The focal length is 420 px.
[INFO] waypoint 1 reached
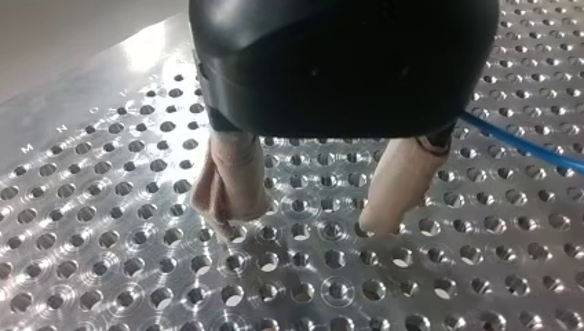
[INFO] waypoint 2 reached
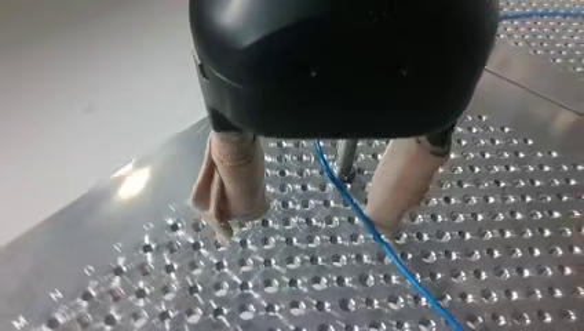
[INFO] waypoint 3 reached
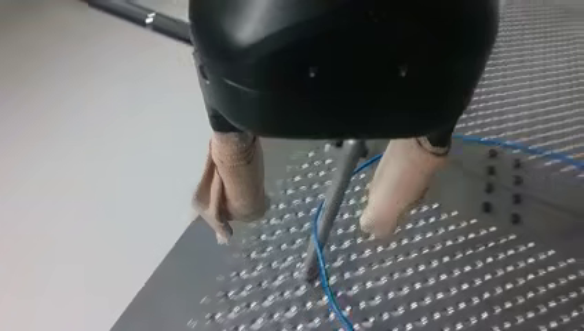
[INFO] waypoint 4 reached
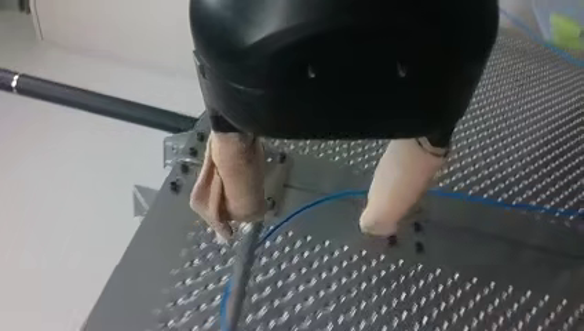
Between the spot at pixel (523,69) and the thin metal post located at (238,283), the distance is 860 millimeters.
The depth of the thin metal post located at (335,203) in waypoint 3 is 278 millimeters.
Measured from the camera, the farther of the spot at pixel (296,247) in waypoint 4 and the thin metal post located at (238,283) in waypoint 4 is the spot at pixel (296,247) in waypoint 4.
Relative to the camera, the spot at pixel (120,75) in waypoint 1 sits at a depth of 260 millimeters.
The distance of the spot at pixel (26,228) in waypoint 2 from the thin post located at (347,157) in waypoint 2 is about 203 millimeters.
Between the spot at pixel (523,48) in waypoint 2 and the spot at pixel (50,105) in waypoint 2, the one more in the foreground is the spot at pixel (50,105) in waypoint 2.
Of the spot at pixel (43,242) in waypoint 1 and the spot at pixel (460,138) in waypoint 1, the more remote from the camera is the spot at pixel (460,138) in waypoint 1.
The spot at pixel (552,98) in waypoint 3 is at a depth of 610 millimeters.
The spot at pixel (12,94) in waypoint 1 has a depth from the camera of 252 millimeters.
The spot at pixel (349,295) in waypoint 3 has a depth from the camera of 347 millimeters.
